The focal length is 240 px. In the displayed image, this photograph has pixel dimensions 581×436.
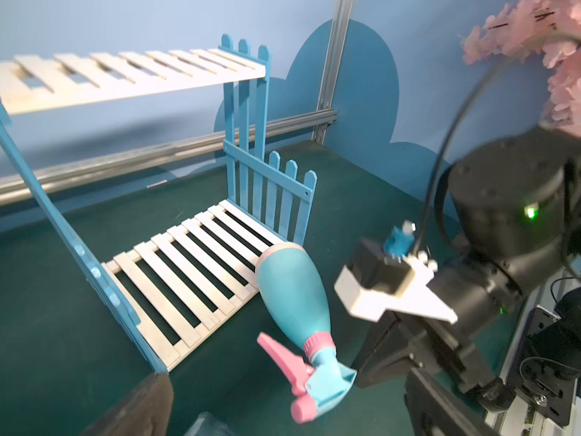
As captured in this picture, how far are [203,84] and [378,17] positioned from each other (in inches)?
23.70

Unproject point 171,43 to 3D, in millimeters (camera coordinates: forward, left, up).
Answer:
(493, 231, 314)

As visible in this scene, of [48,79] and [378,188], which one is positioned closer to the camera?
[48,79]

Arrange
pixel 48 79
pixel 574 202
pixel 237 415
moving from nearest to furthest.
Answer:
pixel 574 202 < pixel 48 79 < pixel 237 415

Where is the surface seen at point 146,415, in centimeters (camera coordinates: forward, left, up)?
(7.3, 4.6, -5.8)

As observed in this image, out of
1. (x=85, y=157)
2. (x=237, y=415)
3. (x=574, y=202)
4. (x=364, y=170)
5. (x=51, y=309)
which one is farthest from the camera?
(x=364, y=170)

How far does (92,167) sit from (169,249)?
215 millimetres

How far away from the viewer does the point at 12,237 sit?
0.400 m

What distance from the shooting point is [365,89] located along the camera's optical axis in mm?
729

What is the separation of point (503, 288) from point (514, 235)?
0.049 metres

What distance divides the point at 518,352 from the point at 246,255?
0.453 m

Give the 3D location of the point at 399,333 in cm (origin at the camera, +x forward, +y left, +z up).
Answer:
(19.1, -8.8, -8.7)

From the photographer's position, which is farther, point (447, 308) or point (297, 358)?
point (297, 358)

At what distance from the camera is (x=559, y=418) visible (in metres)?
0.305

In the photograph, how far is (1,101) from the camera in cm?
17.2

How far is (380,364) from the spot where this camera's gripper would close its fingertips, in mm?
142

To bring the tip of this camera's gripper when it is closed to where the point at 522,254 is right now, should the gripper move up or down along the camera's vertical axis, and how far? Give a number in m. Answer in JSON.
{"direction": "up", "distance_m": 0.033}

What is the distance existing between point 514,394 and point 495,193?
1.054 feet

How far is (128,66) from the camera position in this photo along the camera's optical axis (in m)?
0.253

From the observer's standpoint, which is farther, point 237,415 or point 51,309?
point 51,309

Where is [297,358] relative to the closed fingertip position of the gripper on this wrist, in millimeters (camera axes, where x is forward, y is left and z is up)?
(110, -7, -56)

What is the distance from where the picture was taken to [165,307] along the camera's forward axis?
1.096 ft

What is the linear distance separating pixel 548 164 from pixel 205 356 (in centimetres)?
37.4

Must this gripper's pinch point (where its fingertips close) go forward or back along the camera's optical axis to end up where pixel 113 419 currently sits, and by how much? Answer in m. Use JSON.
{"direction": "back", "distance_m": 0.026}

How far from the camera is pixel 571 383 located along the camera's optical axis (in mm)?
340

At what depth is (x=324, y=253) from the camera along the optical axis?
0.469 meters

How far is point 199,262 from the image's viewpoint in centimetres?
40.3
